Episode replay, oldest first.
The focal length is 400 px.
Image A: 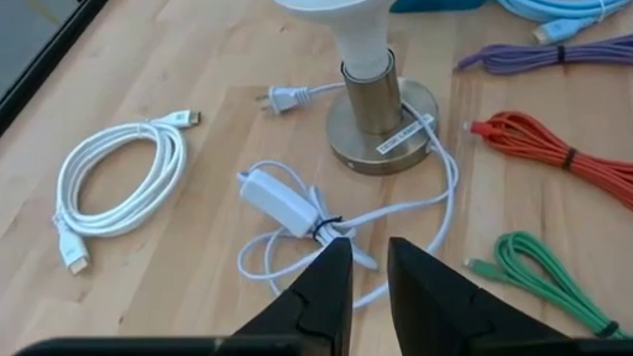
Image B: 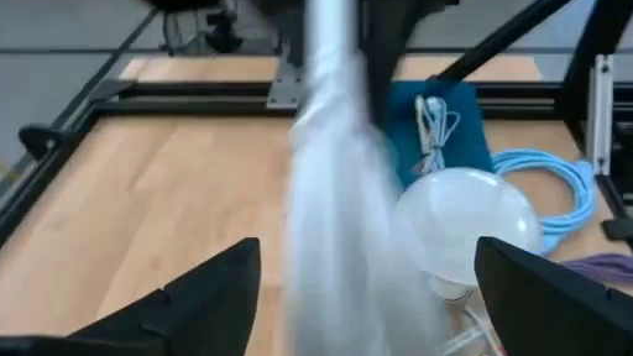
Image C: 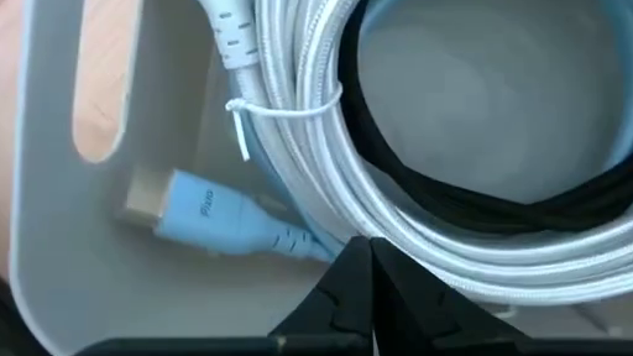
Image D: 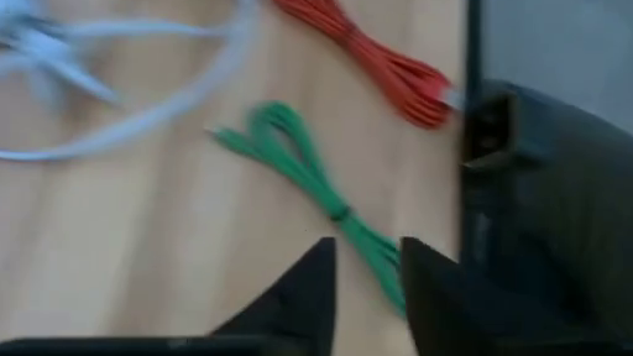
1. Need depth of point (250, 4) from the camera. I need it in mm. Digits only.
263
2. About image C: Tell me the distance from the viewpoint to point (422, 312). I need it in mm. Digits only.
66
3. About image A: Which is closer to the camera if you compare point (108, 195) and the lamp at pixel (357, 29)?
lamp at pixel (357, 29)
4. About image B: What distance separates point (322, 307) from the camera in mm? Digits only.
94
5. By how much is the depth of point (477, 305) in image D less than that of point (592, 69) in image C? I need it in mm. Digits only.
81
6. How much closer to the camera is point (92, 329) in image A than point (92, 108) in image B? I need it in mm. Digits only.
325
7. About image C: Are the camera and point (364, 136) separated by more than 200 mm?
No.
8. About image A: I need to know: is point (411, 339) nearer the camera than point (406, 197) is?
Yes.
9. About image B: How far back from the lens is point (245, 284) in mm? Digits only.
92
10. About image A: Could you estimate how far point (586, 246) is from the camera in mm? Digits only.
260
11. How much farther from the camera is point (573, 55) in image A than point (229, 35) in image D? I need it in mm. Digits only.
86
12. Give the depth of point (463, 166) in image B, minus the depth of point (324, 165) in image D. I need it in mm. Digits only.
259
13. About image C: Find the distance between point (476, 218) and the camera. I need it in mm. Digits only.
135
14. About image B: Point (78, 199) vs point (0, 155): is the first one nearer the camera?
Yes.
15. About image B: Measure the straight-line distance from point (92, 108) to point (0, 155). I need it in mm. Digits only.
1872
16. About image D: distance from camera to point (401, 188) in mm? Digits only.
256
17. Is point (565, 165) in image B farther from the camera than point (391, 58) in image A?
Yes.
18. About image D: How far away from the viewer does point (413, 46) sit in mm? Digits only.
294
